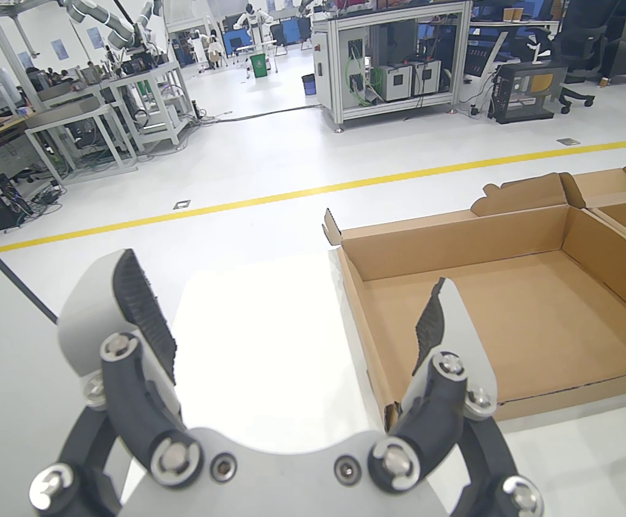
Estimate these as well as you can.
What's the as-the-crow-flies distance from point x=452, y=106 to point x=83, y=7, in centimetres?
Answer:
354.7 centimetres.
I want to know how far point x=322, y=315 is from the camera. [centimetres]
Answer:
38.7 centimetres.
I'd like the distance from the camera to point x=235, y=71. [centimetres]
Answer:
607.8 centimetres.
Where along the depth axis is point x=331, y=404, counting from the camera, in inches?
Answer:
11.7 inches.
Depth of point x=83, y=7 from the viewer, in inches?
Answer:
86.4 inches.
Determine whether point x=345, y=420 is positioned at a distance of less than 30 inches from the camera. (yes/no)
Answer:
Yes.
